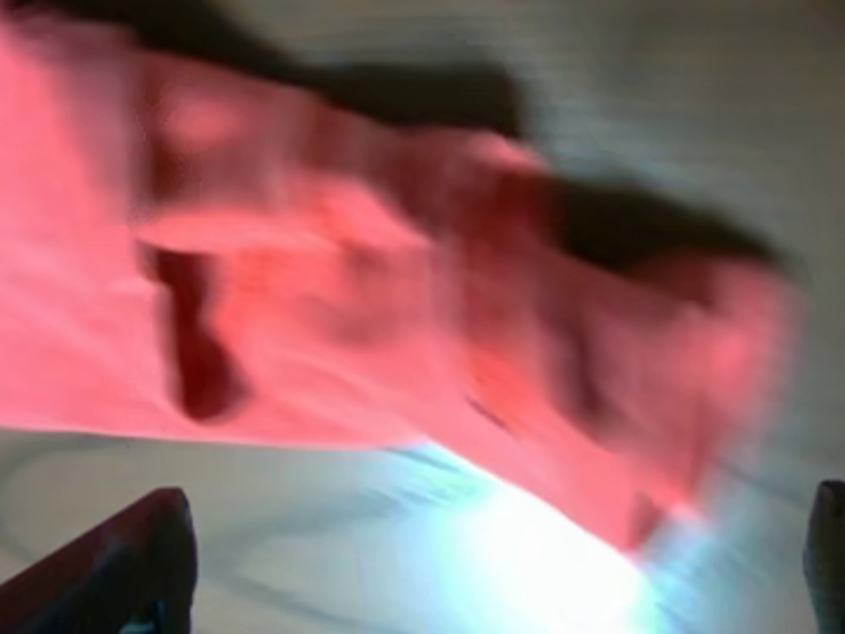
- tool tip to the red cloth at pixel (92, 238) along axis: 4 inches
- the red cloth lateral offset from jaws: 4 inches to the left
